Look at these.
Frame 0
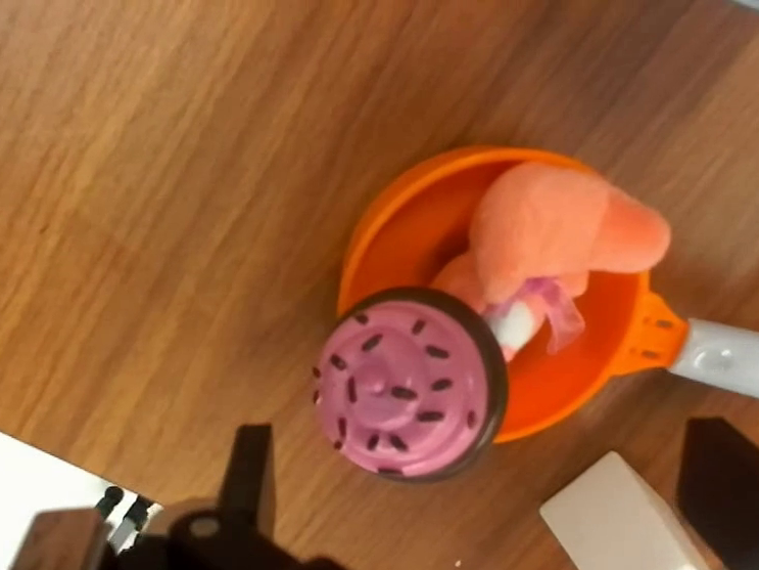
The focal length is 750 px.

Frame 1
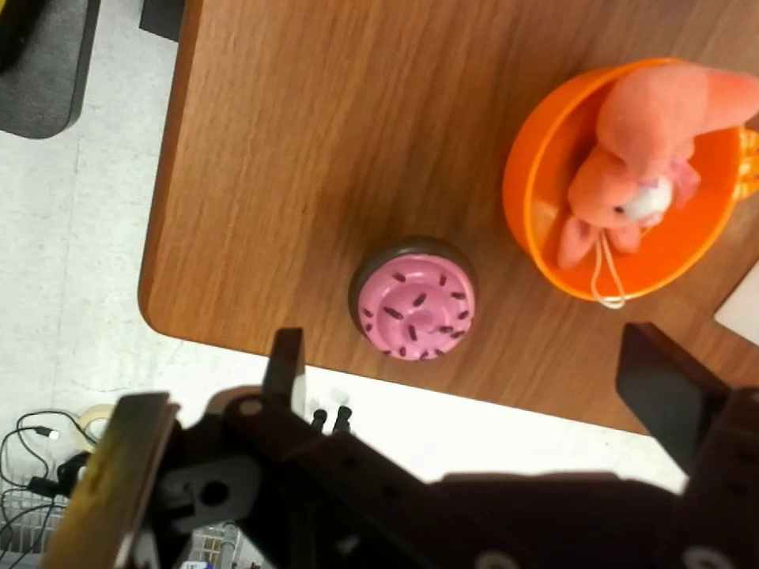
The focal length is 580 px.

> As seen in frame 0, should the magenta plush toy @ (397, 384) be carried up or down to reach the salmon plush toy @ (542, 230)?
up
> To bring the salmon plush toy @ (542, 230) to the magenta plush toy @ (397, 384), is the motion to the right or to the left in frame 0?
left
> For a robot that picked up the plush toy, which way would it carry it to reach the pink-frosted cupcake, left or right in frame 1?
left
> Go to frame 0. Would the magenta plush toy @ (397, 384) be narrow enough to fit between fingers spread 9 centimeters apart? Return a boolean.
true
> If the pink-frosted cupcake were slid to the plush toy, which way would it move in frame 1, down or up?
up
